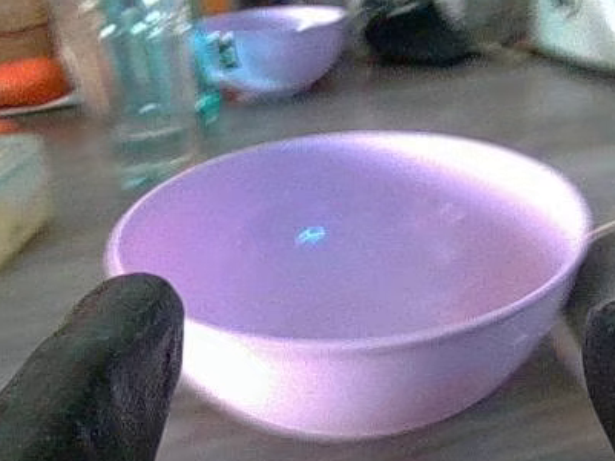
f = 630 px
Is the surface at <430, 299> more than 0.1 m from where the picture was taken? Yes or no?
yes
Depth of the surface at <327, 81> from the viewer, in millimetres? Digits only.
613
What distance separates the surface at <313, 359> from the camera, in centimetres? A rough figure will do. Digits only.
14
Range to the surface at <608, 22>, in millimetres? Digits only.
487
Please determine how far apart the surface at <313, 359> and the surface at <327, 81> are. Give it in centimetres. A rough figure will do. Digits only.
50
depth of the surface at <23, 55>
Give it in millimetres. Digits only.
613
